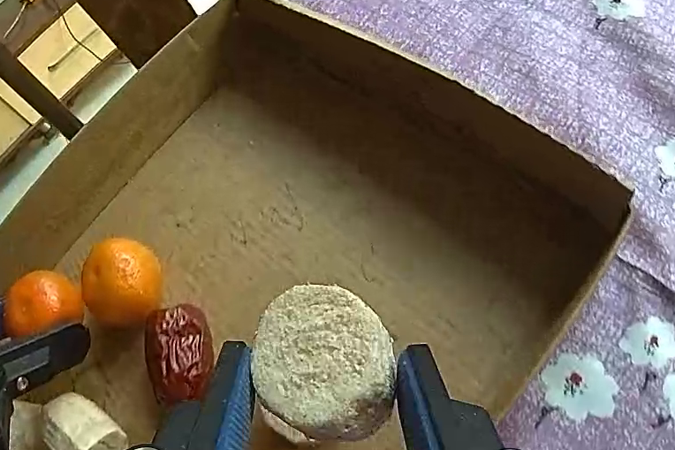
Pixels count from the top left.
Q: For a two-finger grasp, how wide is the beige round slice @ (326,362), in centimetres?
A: about 3.1 cm
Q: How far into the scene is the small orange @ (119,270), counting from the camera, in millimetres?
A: about 200 mm
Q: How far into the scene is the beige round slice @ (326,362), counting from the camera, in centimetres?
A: about 11.1 cm
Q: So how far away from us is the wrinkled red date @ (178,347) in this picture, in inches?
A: about 7.3 in
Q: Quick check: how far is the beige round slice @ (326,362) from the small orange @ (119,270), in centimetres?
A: about 11.9 cm
